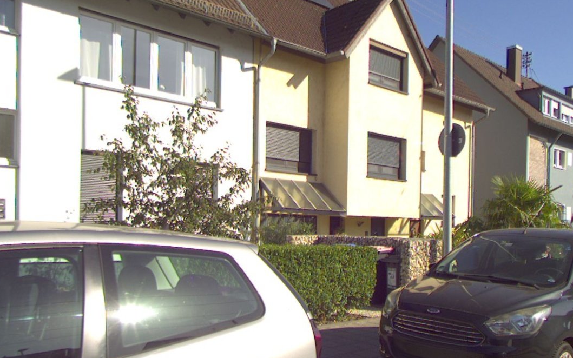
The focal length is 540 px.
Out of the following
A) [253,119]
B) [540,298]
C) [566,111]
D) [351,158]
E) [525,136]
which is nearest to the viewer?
[540,298]

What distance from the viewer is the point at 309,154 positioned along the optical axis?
54.0ft

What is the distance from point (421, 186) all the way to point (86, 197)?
11211 mm

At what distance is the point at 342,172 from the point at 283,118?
233 centimetres

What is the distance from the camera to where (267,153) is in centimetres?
1528

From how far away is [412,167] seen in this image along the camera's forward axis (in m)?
18.1

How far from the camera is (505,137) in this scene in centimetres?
2790

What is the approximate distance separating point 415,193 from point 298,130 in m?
4.75

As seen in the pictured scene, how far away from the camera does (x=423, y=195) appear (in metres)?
19.8

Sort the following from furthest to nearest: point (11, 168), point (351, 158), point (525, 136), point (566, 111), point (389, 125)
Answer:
point (566, 111), point (525, 136), point (389, 125), point (351, 158), point (11, 168)

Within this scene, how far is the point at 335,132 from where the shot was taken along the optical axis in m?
16.4

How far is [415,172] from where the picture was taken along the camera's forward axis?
1819cm

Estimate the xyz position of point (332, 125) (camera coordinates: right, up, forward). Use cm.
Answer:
(137, 152, 1647)

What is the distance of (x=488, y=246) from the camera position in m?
5.86

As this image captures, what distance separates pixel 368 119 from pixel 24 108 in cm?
971

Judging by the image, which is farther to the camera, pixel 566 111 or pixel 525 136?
pixel 566 111

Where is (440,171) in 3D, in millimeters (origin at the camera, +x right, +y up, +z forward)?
(5894, 238, 21079)

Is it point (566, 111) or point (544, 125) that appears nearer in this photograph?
point (544, 125)

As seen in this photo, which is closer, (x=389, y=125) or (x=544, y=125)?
(x=389, y=125)

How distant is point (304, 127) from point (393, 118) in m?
3.06

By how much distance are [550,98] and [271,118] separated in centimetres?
2082

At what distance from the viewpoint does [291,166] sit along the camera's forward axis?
52.5 feet

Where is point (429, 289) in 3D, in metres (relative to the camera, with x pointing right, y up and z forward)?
(1.37, -1.02, 5.13)
